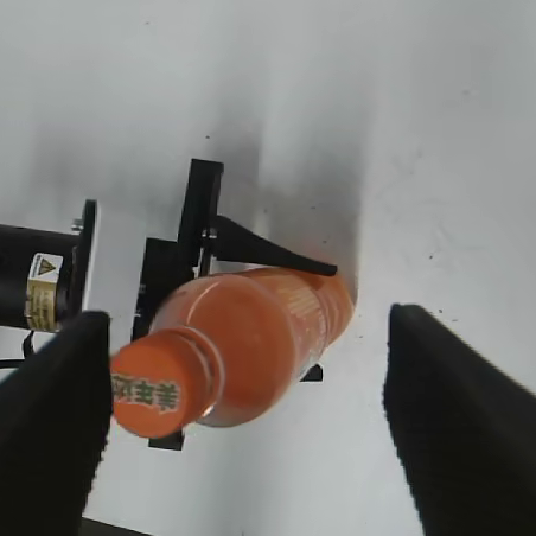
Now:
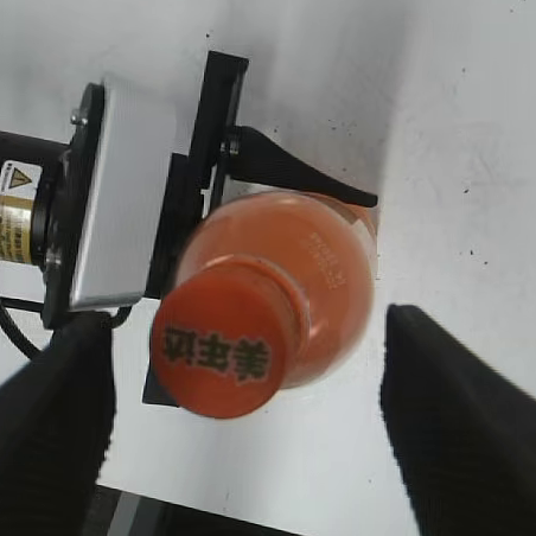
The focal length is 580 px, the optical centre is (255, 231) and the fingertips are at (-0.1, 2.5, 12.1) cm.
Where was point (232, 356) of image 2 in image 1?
[155, 394]
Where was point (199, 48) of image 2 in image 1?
[200, 147]
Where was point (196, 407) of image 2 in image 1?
[132, 427]
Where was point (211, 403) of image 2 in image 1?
[144, 427]
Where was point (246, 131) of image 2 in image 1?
[222, 219]
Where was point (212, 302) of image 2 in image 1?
[142, 356]
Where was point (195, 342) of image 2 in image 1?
[132, 385]
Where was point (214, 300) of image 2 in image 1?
[142, 354]
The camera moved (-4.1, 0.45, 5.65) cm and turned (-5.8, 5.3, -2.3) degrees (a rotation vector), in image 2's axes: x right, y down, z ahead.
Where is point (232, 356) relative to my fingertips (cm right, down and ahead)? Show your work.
In image 1: (155, 394)
Lens distortion: small
With the camera's turn undone = (155, 394) rotated by (5.8, -5.3, 2.3) degrees = (96, 330)
Parallax in x = 96 - 232 = -136 px
Pixels from centre = 96 - 255 = -159 px
Depth = (focal length · move right - pixels from centre · move ahead) / parallax = (580 · (-4.1) - (-159) · 5.65) / (-136) = (-2378 - (-898.35)) / (-136) = -1479.65 / (-136) = 10.9 cm
Right of the camera = (x - centre x) · depth / focal length = (232 - 255) · 10.9 / 580 = -0.4 cm
Down from the camera = (y - centre y) · depth / focal length = (356 - 231) · 10.9 / 580 = 2.3 cm
From the fingertips = (right, down, depth) - fingertips = (-0.4, 2.3, 10.9) - (-0.1, 2.5, 12.1) = (-0.3, -0.2, -1.2) cm
If I closed now, would that point be between the fingertips? yes
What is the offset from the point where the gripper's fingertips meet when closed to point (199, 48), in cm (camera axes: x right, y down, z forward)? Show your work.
In image 1: (200, 147)
Lens distortion: small
With the camera's turn undone = (200, 147) rotated by (5.8, -5.3, 2.3) degrees = (148, 81)
Parallax in x = 148 - 199 = -51 px
Pixels from centre = 148 - 255 = -107 px
Depth = (focal length · move right - pixels from centre · move ahead) / parallax = (580 · (-4.1) - (-107) · 5.65) / (-51) = (-2378 - (-604.55)) / (-51) = -1773.45 / (-51) = 34.8 cm
Right of the camera = (x - centre x) · depth / focal length = (199 - 255) · 34.8 / 580 = -3.4 cm
Down from the camera = (y - centre y) · depth / focal length = (48 - 231) · 34.8 / 580 = -11.0 cm
From the fingertips = (right, down, depth) - fingertips = (-3.4, -11.0, 34.8) - (-0.1, 2.5, 12.1) = (-3.3, -13.5, 22.7) cm
If I closed now, would that point be between the fingertips? no
